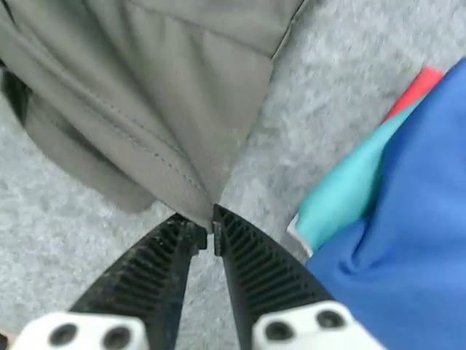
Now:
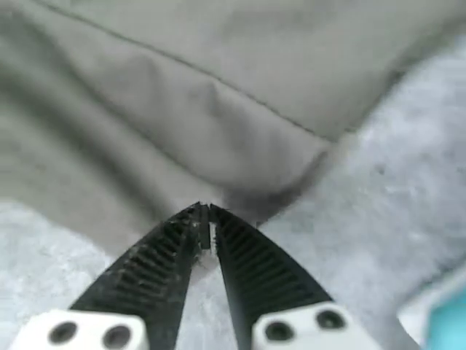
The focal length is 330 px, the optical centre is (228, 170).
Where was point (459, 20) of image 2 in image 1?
[288, 25]
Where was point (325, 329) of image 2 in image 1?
on the gripper
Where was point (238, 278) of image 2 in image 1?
on the gripper
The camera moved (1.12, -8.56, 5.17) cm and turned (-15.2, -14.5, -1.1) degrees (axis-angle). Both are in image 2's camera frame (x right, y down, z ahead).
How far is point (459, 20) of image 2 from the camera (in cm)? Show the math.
In image 1: (288, 25)
Lens distortion: small
Corrected for the turn = (288, 25) rotated by (15.2, 14.5, 1.1) degrees = (407, -116)
Disparity in y = -116 − 20 = -136 px
Pixels from centre = -116 − 170 = -286 px
Depth = (focal length × move down − pixels from centre × move ahead) / disparity = (330 × (-8.56) − (-286) × 5.17) / (-136) = (-2824.8 − (-1478.62)) / (-136) = -1346.18 / (-136) = 9.9 cm
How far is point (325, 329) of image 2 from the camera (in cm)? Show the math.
In image 1: it moves with the camera, so can't triangulate
Depth by eye ≈ 7.6 cm
